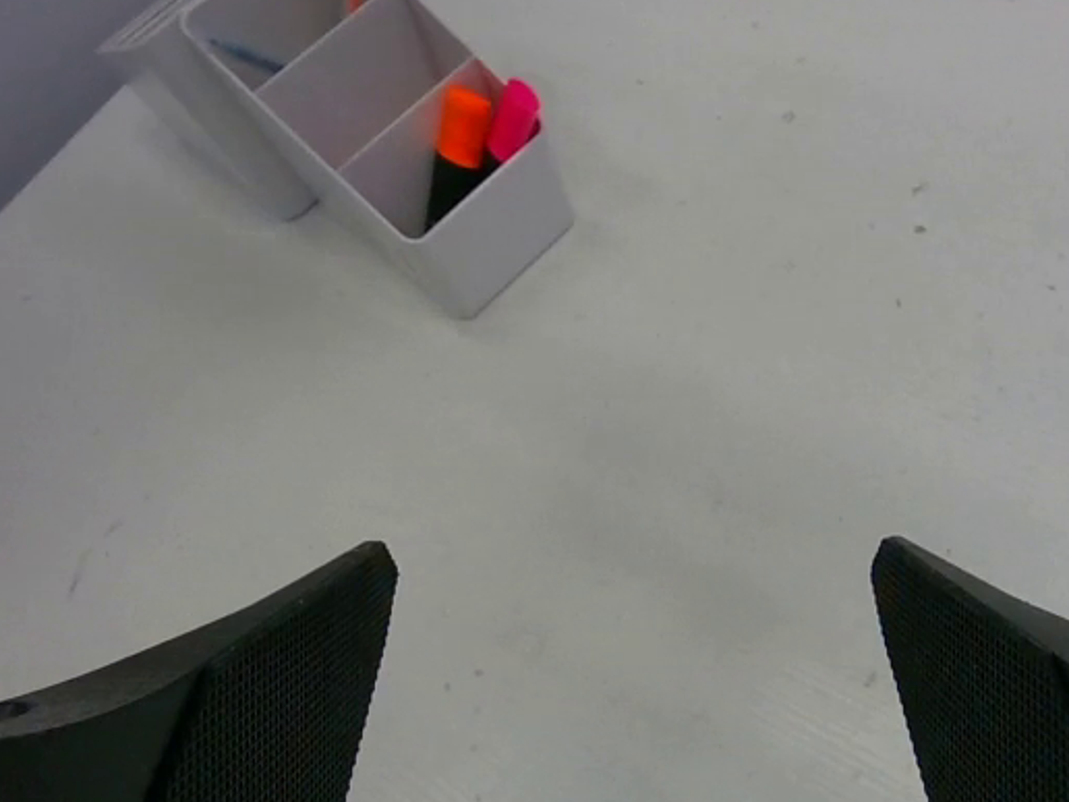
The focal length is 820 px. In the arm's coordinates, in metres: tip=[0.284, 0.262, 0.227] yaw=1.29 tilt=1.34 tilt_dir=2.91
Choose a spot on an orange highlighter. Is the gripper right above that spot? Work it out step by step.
Orange highlighter: at (465, 121)
Going straight down, the gripper lands at: (733, 713)
Error right in the picture ≈ -0.111 m
Error up in the picture ≈ 0.268 m
Picture right, in the arm's axes = (cos(yaw), sin(yaw)) = (cos(1.29), sin(1.29)) = (0.277, 0.961)
Picture up, in the arm's axes = (-sin(yaw), cos(yaw)) = (-0.961, 0.277)
Move = error right * picture right + error up * picture up = -0.111 * (0.277, 0.961) + 0.268 * (-0.961, 0.277) = (-0.288, -0.032) m
Goal = tip + move = (0.284, 0.262) + (-0.288, -0.032) = (-0.004, 0.230) m
Length of the move = sqrt((-0.288)^2 + (-0.032)^2) = 0.290 m
Lined up (within 0.02 m)? 0.290 >= 0.02, so no
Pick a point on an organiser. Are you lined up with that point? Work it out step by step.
Organiser: at (344, 117)
Going straight down, the gripper lands at: (733, 713)
Error right in the picture ≈ -0.182 m
Error up in the picture ≈ 0.292 m
Picture right, in the arm's axes = (cos(yaw), sin(yaw)) = (cos(1.29), sin(1.29)) = (0.277, 0.961)
Picture up, in the arm's axes = (-sin(yaw), cos(yaw)) = (-0.961, 0.277)
Move = error right * picture right + error up * picture up = -0.182 * (0.277, 0.961) + 0.292 * (-0.961, 0.277) = (-0.331, -0.094) m
Goal = tip + move = (0.284, 0.262) + (-0.331, -0.094) = (-0.047, 0.168) m
Length of the move = sqrt((-0.331)^2 + (-0.094)^2) = 0.344 m
Lined up (within 0.02 m)? 0.344 >= 0.02, so no
